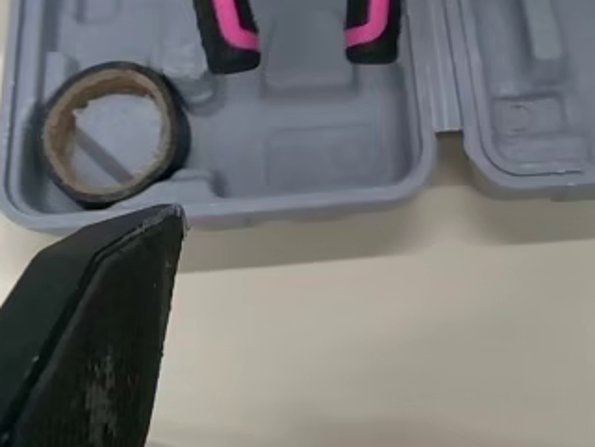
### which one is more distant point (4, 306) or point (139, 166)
point (139, 166)

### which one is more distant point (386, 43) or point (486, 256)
point (486, 256)

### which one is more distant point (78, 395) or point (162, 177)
point (162, 177)

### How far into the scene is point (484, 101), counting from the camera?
roughly 19.1 cm

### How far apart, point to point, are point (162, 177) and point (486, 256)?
roughly 9.0 cm

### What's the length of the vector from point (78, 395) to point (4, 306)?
roughly 1.1 cm

